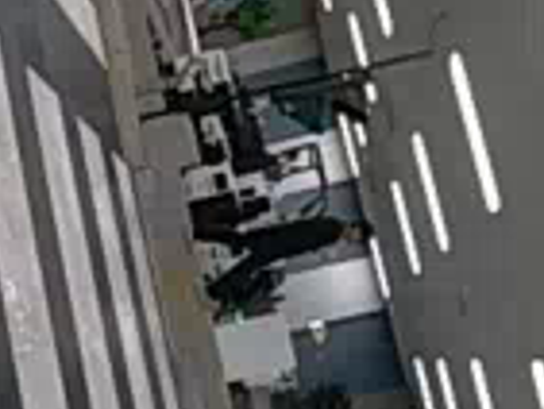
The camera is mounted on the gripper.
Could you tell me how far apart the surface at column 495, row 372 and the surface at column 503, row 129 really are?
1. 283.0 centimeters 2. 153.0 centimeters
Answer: 1
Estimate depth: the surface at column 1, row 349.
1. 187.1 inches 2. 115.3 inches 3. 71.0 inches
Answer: 2
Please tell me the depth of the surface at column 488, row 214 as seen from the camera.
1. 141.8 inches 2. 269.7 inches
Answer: 2
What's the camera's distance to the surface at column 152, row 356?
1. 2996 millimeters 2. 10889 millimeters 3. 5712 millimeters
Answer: 3
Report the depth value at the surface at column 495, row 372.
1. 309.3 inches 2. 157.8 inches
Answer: 1
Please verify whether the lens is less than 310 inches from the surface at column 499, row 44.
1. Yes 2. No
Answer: 1
